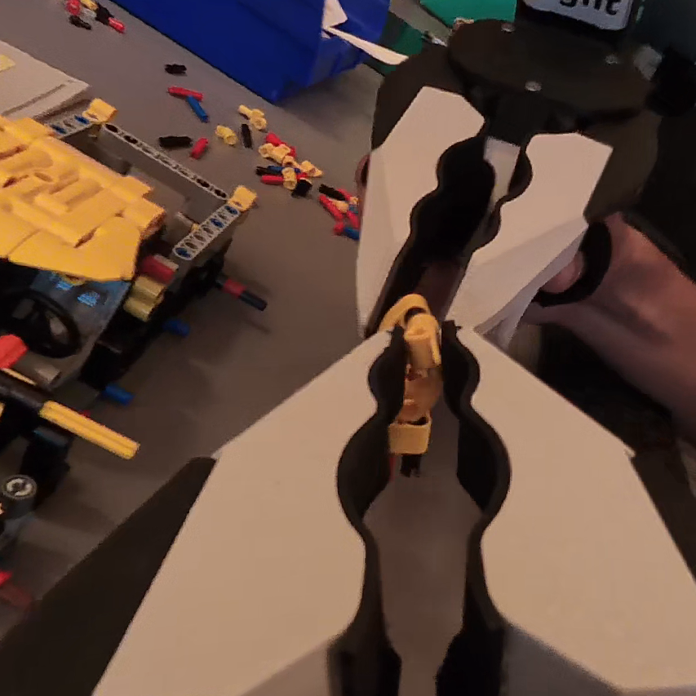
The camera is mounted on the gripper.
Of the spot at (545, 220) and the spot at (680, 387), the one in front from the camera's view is the spot at (545, 220).
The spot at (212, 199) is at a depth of 292 mm.
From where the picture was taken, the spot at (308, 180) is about 428 mm away.
